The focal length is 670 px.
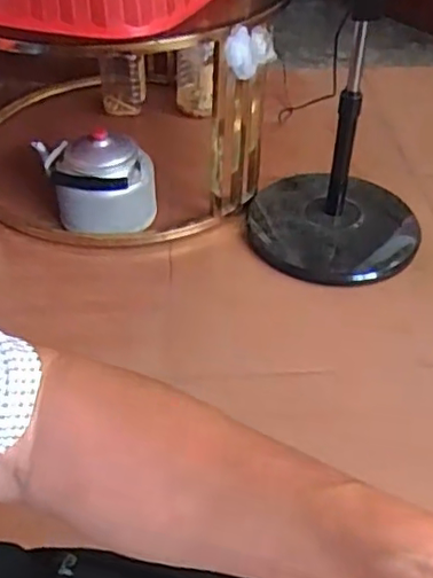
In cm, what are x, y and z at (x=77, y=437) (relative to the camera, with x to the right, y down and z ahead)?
(-7.3, 7.7, 35.8)

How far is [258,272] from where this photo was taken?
51.53 inches

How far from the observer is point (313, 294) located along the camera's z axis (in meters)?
1.27

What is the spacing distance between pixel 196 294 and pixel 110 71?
29.65 inches

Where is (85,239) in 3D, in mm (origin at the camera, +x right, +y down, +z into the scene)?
(-266, -102, 1344)

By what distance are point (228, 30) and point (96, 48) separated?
24.1 cm

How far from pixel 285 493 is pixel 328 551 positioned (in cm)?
3.0

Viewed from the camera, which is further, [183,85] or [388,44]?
[388,44]

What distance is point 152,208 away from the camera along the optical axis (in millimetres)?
1342

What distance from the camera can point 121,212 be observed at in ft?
4.32

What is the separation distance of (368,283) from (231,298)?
0.887 ft

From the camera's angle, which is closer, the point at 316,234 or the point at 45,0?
the point at 45,0

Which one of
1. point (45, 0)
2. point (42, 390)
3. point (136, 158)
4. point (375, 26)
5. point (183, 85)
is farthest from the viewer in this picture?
point (375, 26)

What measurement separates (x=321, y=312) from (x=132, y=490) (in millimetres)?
941

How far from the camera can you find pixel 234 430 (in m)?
0.35

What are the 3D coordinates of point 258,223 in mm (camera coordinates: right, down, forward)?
(89, -142, 1418)

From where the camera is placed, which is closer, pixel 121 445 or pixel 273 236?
pixel 121 445

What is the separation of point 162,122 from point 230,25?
23.76 inches

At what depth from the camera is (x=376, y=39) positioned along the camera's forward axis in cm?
206.2

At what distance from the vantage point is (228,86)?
1.22 meters

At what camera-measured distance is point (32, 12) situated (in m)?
1.10

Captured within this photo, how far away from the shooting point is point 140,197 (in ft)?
4.29

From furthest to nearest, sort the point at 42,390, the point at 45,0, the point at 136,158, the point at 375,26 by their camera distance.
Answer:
the point at 375,26
the point at 136,158
the point at 45,0
the point at 42,390
